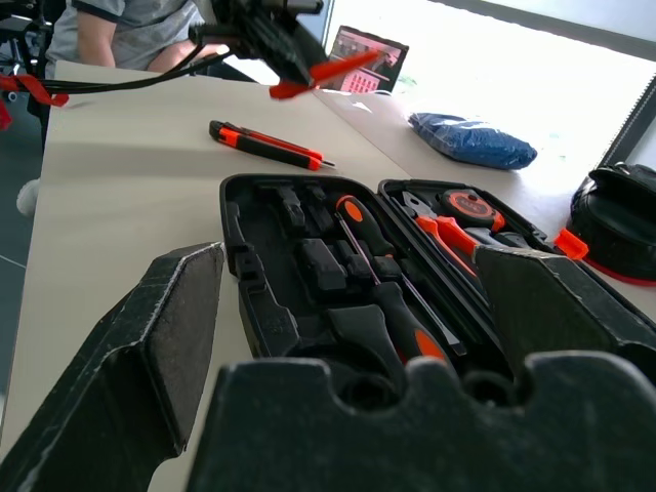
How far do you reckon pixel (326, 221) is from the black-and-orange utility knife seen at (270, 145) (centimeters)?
Around 15.9 cm, point to point.
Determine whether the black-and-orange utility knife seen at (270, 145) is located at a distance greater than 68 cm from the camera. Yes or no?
no
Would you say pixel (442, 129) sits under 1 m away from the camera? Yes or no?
yes
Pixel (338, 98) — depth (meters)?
Approximately 0.740 m.
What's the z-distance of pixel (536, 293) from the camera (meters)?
Estimated at 0.075 m.
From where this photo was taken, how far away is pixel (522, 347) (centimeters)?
7.8 cm from the camera.
